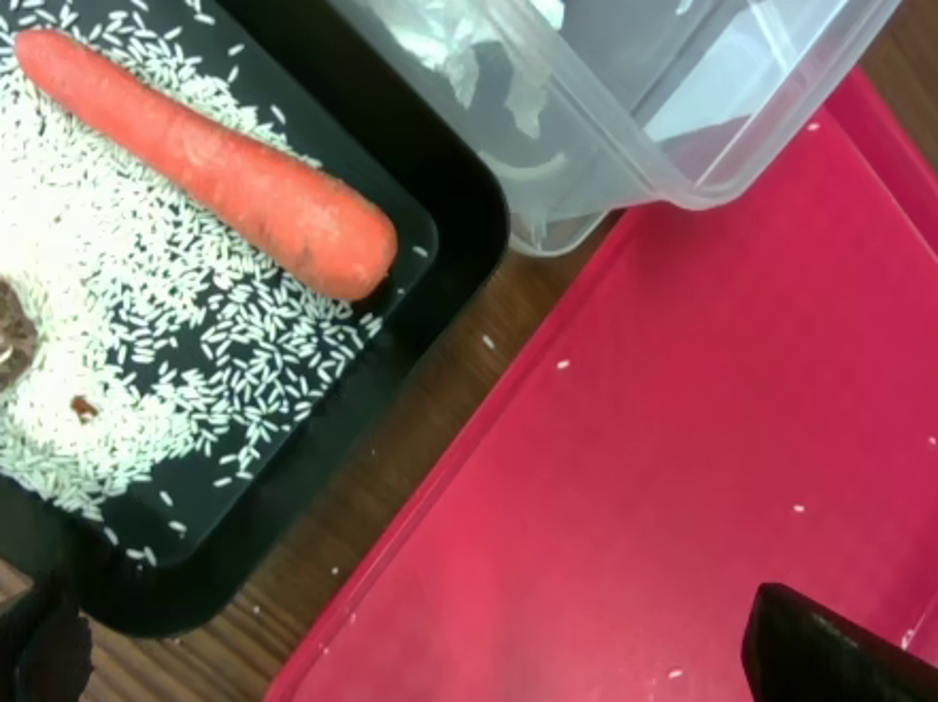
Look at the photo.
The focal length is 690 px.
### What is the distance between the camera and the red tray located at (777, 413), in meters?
0.330

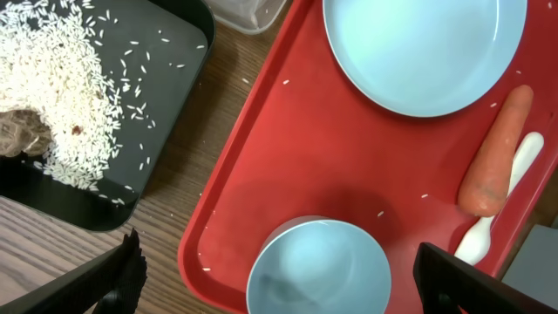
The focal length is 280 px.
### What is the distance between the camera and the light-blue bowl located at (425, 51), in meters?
0.260

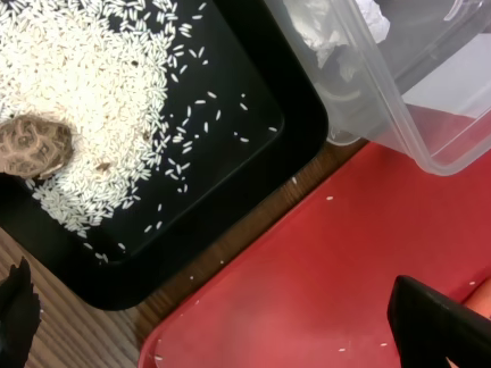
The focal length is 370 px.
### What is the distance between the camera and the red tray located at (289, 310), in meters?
0.311

